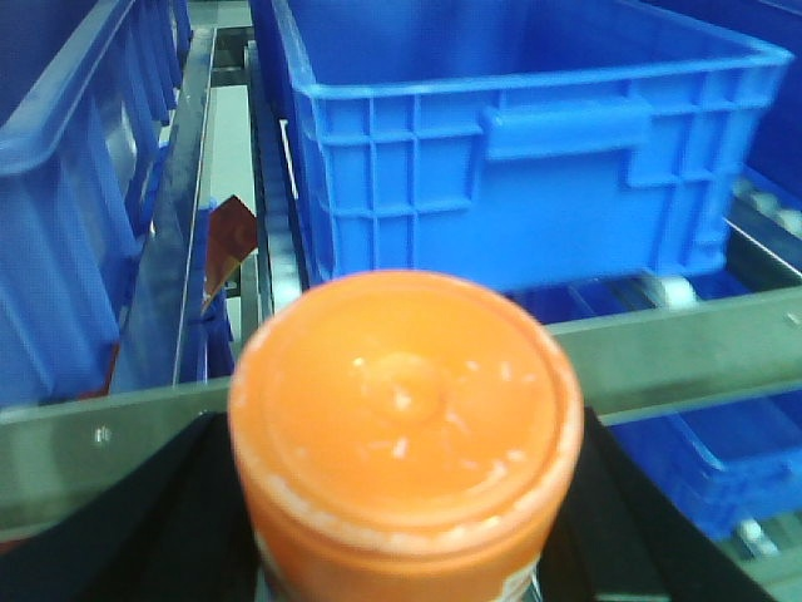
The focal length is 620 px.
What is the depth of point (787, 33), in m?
0.572
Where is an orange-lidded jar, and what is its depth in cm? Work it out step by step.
Pixel: (407, 415)
Edges: (231, 436), (583, 436)
Size in the image = 583 - 231 = 352 px
Real size ≈ 4.7 cm
Distance = focal length × real size / size in the image = 620 × 4.7 / 352 = 8.3 cm
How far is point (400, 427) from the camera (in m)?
0.081
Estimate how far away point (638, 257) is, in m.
0.465
